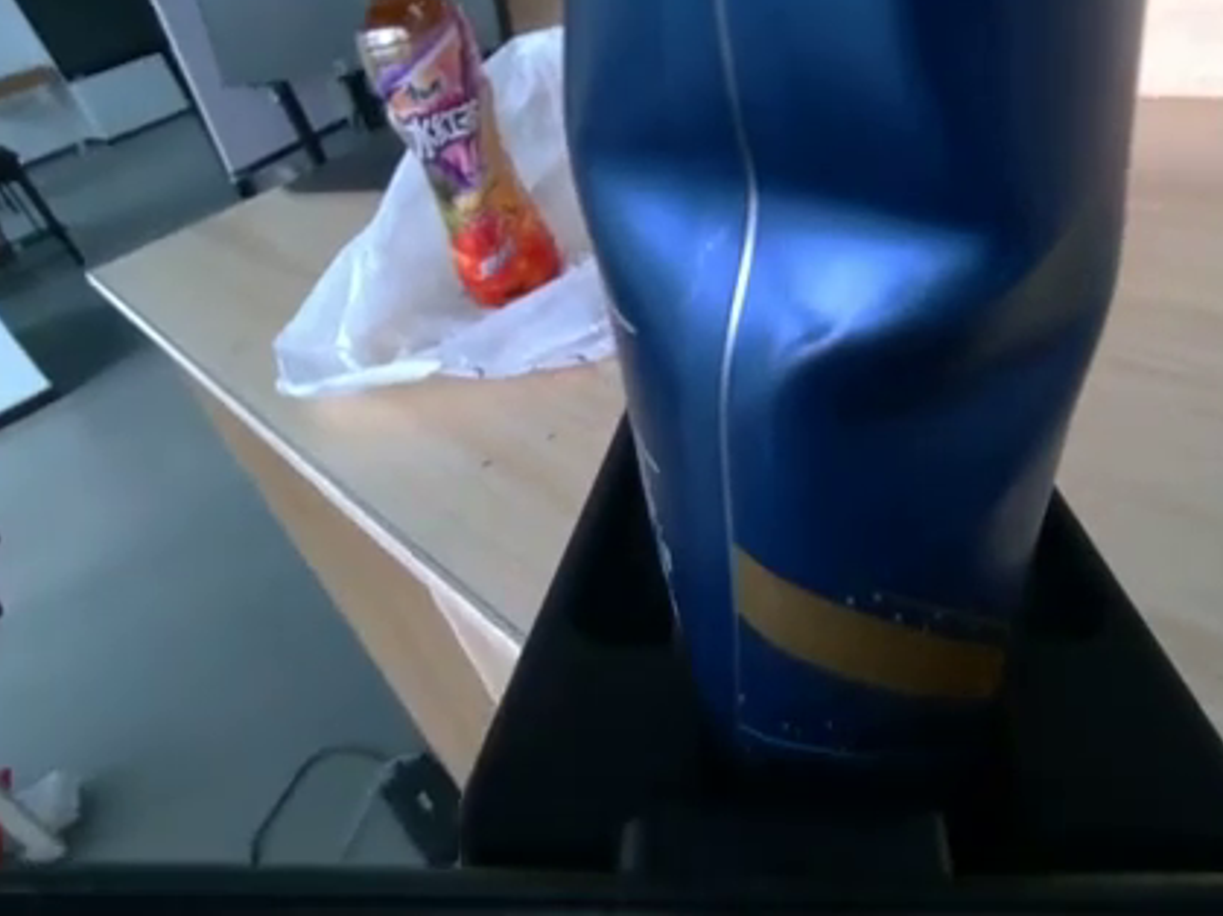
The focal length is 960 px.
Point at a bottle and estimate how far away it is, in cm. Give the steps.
Pixel: (418, 42)
Edge pixels: (404, 137), (489, 98)
Size in the image = sqrt((489 - 404)^2 + (137 - 98)^2) = 94 px
Actual size ≈ 5.5 cm
Distance = focal length * actual size / size in the image = 960 * 5.5 / 94 = 56.2 cm
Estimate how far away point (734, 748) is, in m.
0.071
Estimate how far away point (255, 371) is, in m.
0.660
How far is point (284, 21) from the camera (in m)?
1.025
